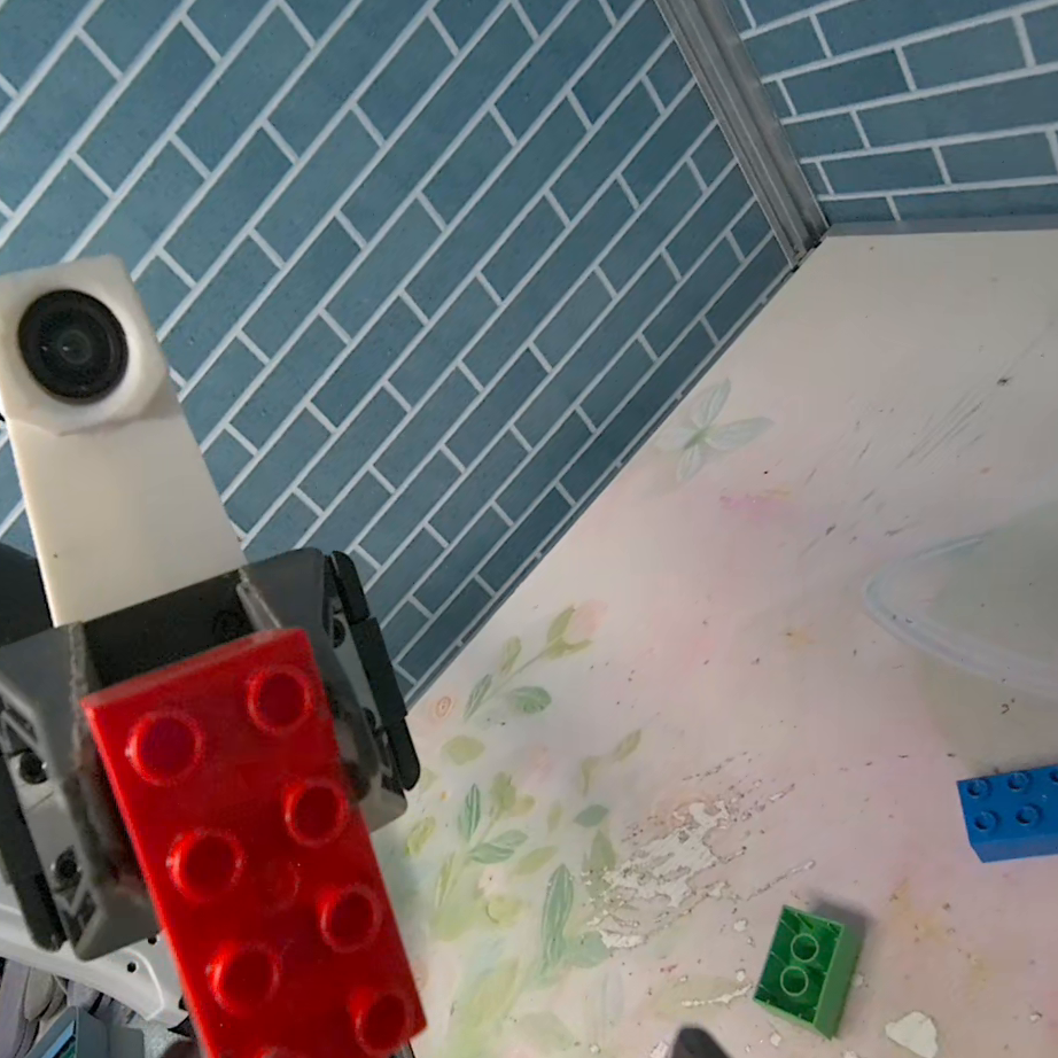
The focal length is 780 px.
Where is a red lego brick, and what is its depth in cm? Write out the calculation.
Location: (217, 732)
Opposite edges: (162, 922), (371, 848)
Size in pixels = sqrt((371 - 162)^2 + (922 - 848)^2) = 222 px
Physical size ≈ 2.9 cm
Distance from the camera = focal length * physical size / size in pixels = 780 * 2.9 / 222 = 10.2 cm
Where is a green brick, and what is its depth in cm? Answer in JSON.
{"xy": [814, 948], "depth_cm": 39.4}
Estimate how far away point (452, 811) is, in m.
0.651
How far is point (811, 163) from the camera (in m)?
0.747
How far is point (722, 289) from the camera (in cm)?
79.1
